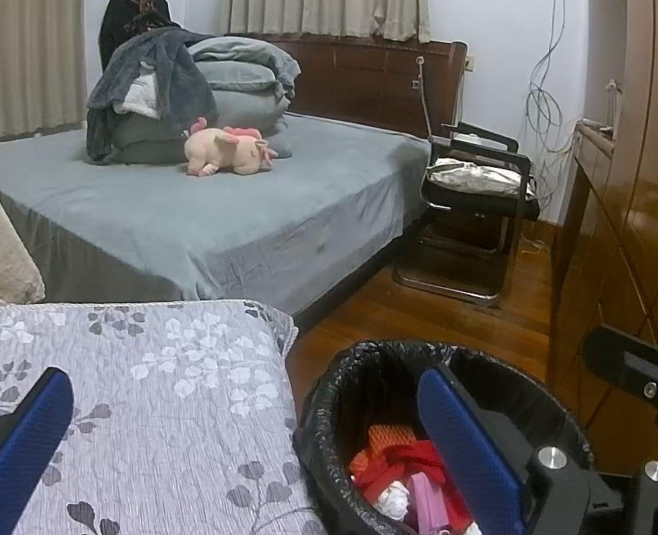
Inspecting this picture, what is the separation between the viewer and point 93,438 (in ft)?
1.202

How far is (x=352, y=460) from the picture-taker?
20.05 inches

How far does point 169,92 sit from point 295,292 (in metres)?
0.862

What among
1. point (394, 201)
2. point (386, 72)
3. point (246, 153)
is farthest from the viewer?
point (386, 72)

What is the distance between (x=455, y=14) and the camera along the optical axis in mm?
2135

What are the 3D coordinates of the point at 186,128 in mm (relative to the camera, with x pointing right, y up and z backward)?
(-494, 494, -1411)

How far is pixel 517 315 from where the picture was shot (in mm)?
1668

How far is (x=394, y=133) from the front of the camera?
90.11 inches

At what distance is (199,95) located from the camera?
1434 millimetres

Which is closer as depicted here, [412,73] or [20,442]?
[20,442]

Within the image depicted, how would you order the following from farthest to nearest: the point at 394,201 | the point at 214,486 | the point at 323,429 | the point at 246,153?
the point at 394,201
the point at 246,153
the point at 323,429
the point at 214,486

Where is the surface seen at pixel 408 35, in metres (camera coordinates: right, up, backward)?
(0.524, 1.344, -2.261)

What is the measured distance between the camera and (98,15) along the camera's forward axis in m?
2.268

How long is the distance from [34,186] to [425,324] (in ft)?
4.771

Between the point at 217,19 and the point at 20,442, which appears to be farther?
the point at 217,19

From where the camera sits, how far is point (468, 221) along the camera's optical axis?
2.200 m

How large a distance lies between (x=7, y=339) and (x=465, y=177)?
1553 millimetres

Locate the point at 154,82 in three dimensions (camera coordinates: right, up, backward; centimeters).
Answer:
(-61.5, 67.6, -136.8)

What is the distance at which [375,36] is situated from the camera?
7.728ft

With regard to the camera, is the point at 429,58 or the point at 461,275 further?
the point at 429,58

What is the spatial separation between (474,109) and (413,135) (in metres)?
0.409

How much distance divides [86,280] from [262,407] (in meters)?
0.750

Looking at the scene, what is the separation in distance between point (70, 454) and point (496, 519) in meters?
0.408
